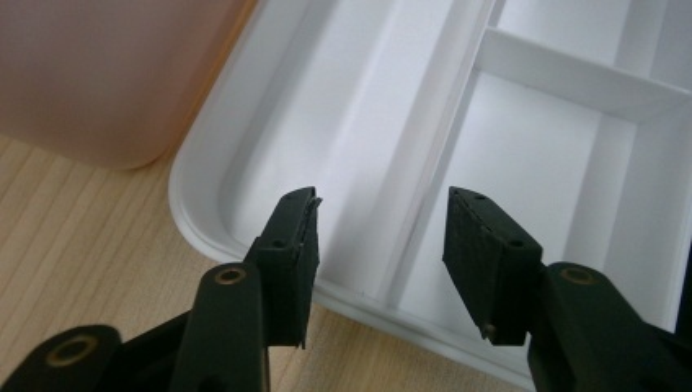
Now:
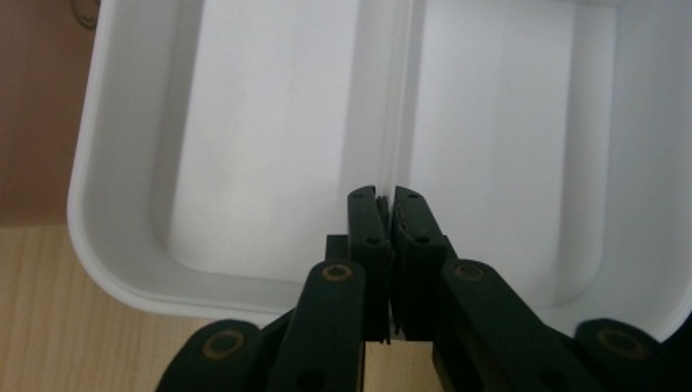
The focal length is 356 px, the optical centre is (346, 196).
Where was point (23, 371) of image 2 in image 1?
out of view
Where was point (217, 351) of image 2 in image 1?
on the gripper
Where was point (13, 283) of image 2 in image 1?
out of view
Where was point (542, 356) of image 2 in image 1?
on the gripper
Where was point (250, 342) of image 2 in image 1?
on the gripper
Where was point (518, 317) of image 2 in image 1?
on the gripper
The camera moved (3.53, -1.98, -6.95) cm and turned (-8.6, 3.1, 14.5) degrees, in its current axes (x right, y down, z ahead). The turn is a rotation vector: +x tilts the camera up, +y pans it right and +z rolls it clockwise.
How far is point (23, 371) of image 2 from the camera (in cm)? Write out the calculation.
Match in image 1: out of view, so can't triangulate
Depth by eye ≈ 20.1 cm
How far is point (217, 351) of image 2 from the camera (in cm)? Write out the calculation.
Match in image 1: it moves with the camera, so can't triangulate
Depth by eye ≈ 5.5 cm
